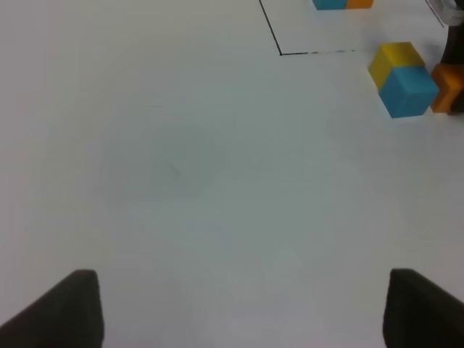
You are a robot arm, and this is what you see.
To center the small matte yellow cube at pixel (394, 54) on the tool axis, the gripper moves 173 mm right and 8 mm up.
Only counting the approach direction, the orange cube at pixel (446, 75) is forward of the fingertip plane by 375 mm.
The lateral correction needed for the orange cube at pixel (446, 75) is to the right.
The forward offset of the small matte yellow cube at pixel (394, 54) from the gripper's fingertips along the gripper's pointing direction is 400 mm.
